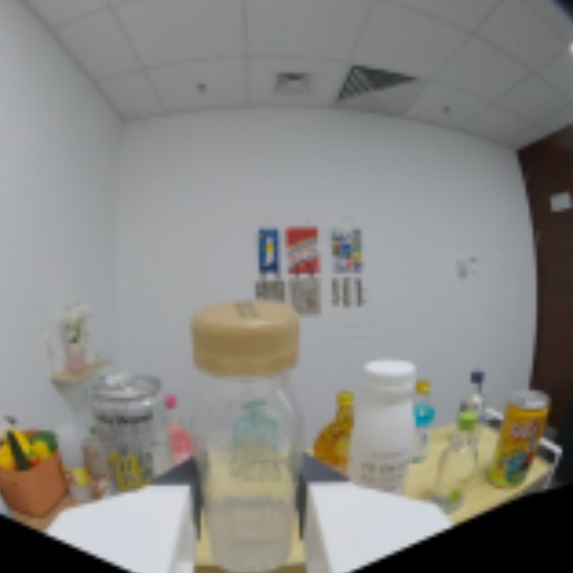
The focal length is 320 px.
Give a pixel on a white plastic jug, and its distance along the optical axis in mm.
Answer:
[385,432], 200 mm

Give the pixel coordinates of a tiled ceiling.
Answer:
(290, 1)

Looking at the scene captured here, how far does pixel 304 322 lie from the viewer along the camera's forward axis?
204.1cm

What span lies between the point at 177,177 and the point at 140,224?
40.5cm

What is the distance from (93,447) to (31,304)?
794 millimetres

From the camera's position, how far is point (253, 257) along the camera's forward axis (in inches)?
79.21

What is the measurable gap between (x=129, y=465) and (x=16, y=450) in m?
0.568

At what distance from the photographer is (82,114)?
1.311m

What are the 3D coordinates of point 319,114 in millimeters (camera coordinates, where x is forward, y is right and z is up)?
(2077, 276, 1244)

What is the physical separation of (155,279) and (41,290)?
0.897 meters

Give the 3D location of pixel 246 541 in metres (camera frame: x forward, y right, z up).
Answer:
(0.090, -0.011, -0.095)

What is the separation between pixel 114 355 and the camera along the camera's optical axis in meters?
1.817

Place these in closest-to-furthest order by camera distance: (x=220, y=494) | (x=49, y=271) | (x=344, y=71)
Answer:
(x=220, y=494) → (x=49, y=271) → (x=344, y=71)

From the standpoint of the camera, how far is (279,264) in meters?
2.027

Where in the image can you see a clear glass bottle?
(250, 458)

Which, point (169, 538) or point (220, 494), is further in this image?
point (220, 494)

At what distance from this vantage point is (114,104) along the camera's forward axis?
165.7cm

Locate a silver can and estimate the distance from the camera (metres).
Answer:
[125, 432], 0.169 metres

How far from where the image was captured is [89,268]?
153.5 centimetres

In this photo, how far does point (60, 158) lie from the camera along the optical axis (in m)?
1.167

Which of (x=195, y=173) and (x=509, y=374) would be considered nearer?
(x=195, y=173)
